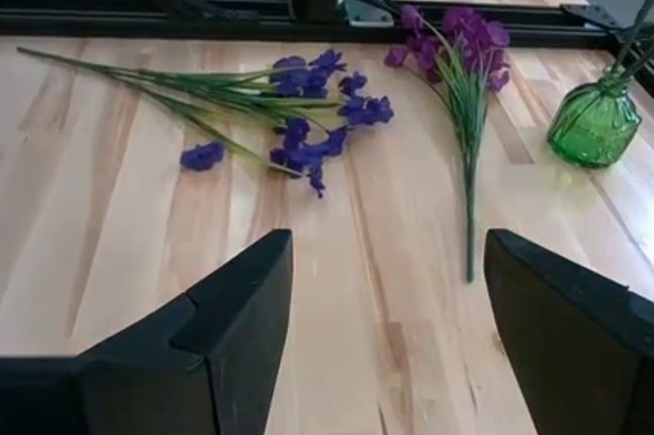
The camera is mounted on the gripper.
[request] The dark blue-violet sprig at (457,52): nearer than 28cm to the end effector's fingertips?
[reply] no
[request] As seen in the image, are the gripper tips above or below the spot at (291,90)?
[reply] below
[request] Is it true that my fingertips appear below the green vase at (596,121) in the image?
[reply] yes
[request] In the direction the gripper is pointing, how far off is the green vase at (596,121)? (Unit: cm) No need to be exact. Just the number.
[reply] 32
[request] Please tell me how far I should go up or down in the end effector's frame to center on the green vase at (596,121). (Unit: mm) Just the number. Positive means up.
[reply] -57
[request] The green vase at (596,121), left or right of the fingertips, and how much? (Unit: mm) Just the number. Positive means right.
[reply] +197
